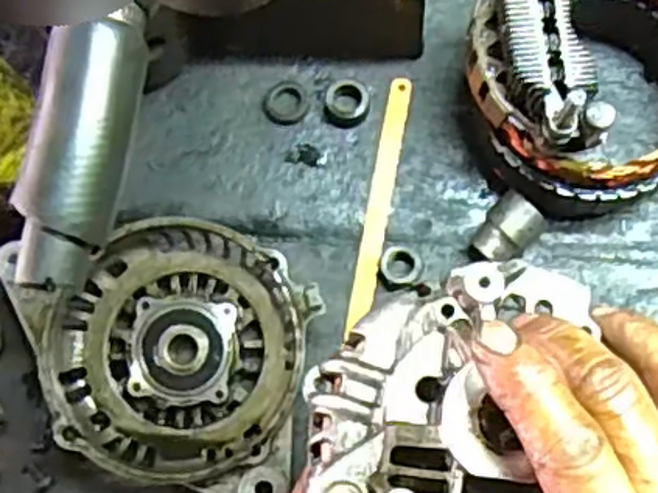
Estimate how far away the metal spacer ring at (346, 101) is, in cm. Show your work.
Opposite edges: (346, 79), (346, 128)
Physical span ~ 2.9 cm
Span in the image = 128 - 79 = 49 px
Focal length ~ 870 px
Distance = focal length * physical span / span in the image = 870 * 2.9 / 49 = 51.5 cm
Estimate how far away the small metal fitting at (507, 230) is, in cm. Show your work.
Opposite edges: (523, 197), (472, 258)
Physical span ~ 4.6 cm
Span in the image = sqrt((523 - 472)**2 + (258 - 197)**2) = 80 px
Distance = focal length * physical span / span in the image = 870 * 4.6 / 80 = 50.0 cm
